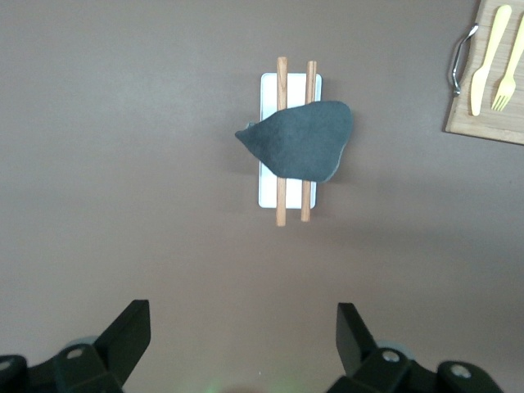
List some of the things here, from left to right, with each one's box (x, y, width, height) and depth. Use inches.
dark gray leather piece: [236, 101, 117, 82], 18.2 in
white rectangular tray: [259, 73, 63, 136], 22.1 in
wooden stick: [276, 57, 11, 170], 17.4 in
wooden stick: [301, 61, 16, 161], 18.2 in
wooden tray: [445, 0, 79, 145], 21.9 in
yellow plastic knife: [471, 5, 41, 111], 20.5 in
yellow plastic fork: [491, 16, 33, 95], 21.2 in

